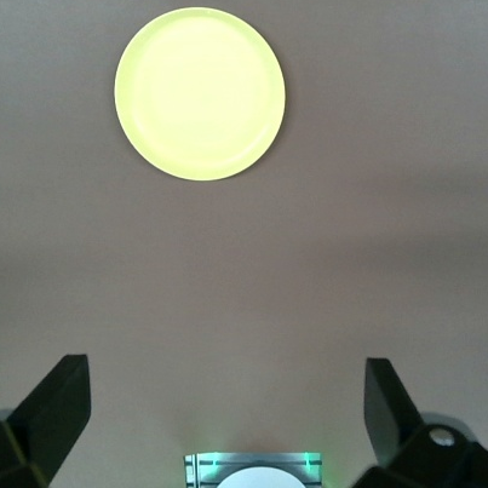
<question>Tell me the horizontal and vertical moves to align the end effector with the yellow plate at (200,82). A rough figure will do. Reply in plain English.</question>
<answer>Lining up the fingers on the yellow plate means moving them 55 millimeters to the left and 146 millimeters up.</answer>
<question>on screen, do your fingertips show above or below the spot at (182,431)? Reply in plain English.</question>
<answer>The fingertips appear above the spot at (182,431) in the image.</answer>
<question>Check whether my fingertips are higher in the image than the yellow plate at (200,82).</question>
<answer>No.</answer>
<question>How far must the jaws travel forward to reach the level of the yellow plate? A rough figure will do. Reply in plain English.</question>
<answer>The approach depth from the fingertips to the yellow plate is about 373 millimeters.</answer>
